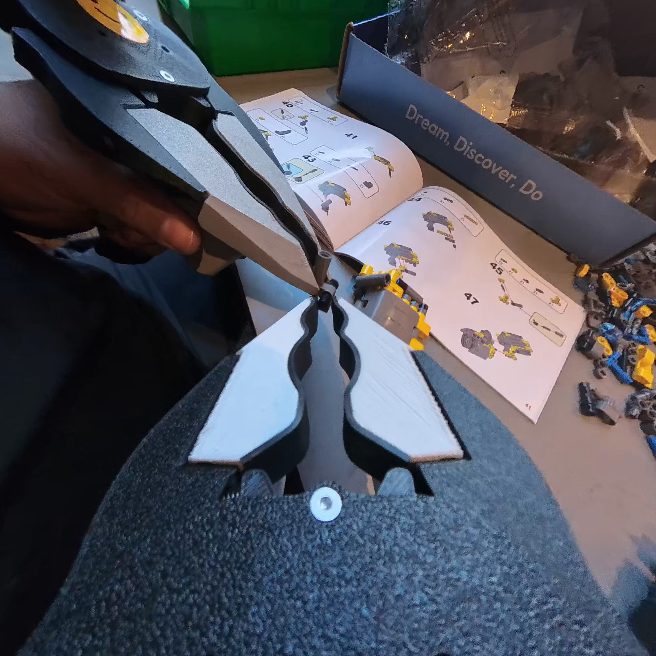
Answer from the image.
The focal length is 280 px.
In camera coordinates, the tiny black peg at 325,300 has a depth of 14.7 cm.
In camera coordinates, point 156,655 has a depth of 3.6 cm.
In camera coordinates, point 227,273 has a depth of 20.9 cm.
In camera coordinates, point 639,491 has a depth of 17.3 cm.
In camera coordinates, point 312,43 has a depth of 30.6 cm.
